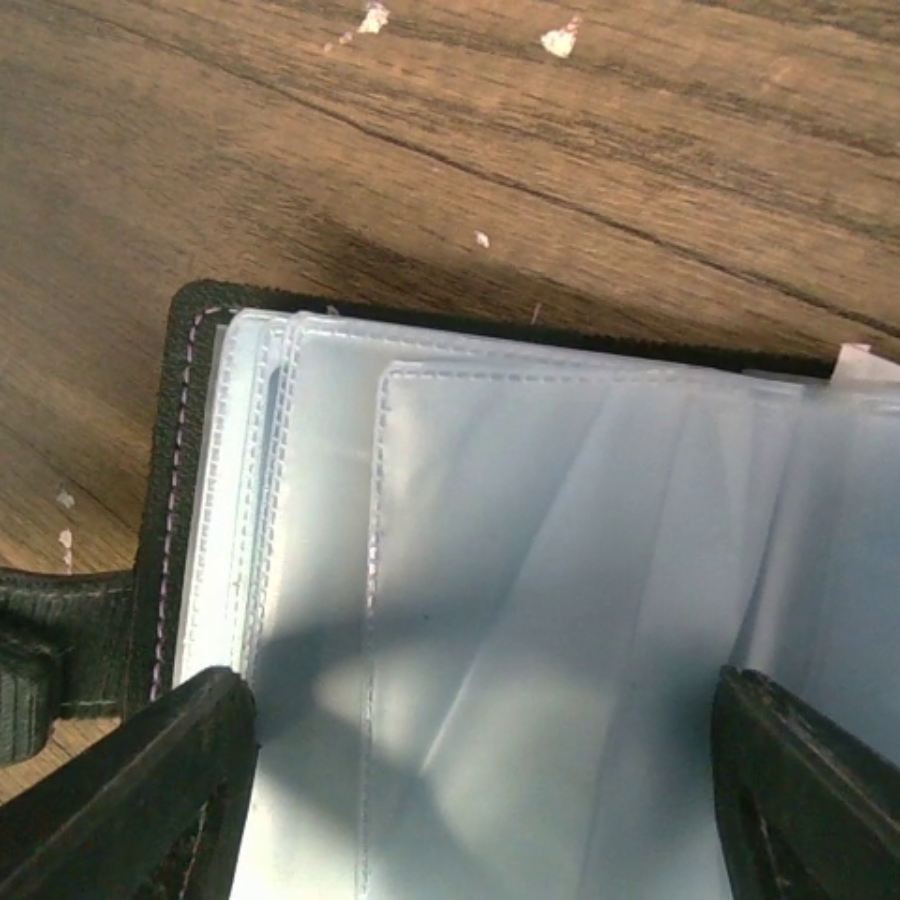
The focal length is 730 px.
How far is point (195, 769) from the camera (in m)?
0.080
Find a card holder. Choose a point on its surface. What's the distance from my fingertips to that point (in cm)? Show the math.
Where the fingertips would meet: at (482, 714), depth ~ 9.5 cm
Card holder: at (572, 520), depth ~ 9.1 cm
Forward = object depth - fingertip depth = 9.1 - 9.5 = -0.4 cm
Right of the fingertips ~ 1.1 cm
Down from the fingertips ~ -2.6 cm
Total distance = sqrt(forward**2 + right**2 + down**2) = sqrt((-0.4)**2 + 1.1**2 + (-2.6)**2) = 2.9 cm
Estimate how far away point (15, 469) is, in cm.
15.6
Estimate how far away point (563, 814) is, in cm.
9.2
